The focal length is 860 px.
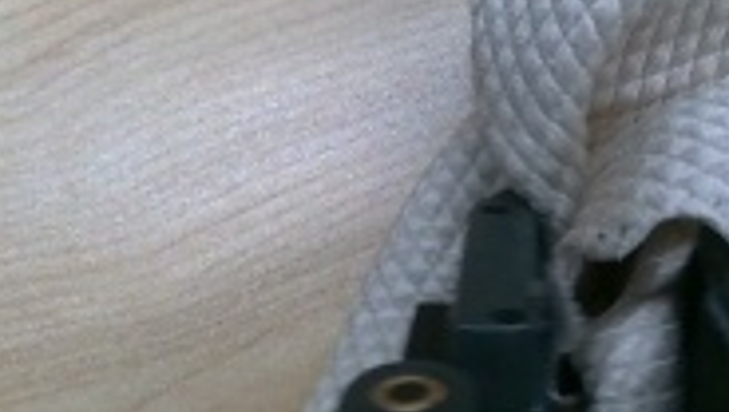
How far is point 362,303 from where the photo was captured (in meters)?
0.11

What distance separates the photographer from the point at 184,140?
5.12 inches

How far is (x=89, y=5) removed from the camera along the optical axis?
0.14 m

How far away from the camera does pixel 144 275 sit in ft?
0.41

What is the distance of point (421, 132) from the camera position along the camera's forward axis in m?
0.13

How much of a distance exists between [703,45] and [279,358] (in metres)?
0.07

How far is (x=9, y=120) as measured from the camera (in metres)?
0.13

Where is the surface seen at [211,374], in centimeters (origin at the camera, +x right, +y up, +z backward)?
(-2.0, -2.3, -12.2)

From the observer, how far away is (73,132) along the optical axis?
5.18 inches

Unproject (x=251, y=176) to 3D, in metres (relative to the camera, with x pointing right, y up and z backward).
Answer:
(-0.015, 0.004, -0.128)

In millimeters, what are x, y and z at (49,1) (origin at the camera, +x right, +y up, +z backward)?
(-45, 30, -137)

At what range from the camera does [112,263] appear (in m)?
0.13

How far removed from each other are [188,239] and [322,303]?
2.1cm

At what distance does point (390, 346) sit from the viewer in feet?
0.33

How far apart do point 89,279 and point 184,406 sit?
2.2 cm

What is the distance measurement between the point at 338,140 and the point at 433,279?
0.04 metres
